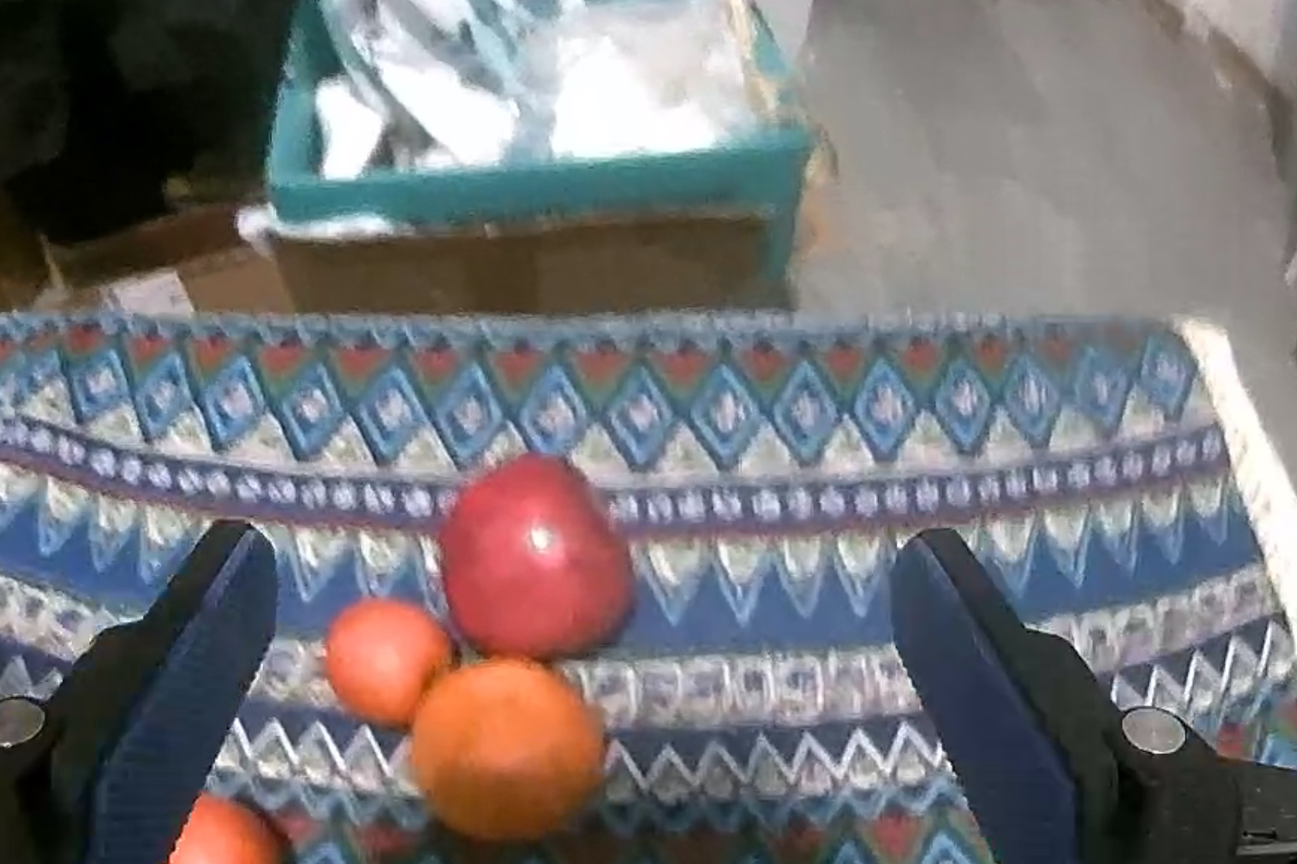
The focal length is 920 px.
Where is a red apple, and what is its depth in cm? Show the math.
Position in the image: (533, 561)
Opposite edges: (485, 475), (575, 655)
Span in pixels = sqrt((575 - 485)^2 + (655 - 475)^2) = 201 px
Physical span ≈ 6.8 cm
Distance from the camera = focal length * physical span / span in pixels = 920 * 6.8 / 201 = 31.1 cm
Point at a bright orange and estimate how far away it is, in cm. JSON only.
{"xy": [227, 858], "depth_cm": 23.0}
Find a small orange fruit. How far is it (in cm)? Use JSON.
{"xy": [509, 743], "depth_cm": 25.6}
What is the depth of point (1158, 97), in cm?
129.1
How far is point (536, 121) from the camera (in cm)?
59.5
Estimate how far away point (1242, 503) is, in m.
0.324
